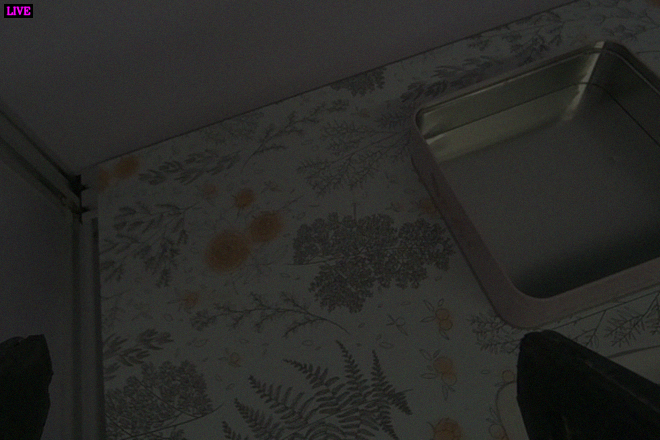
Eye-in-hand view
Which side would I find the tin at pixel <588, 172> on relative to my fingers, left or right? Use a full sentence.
To reach the tin at pixel <588, 172>, the hand has to go right.
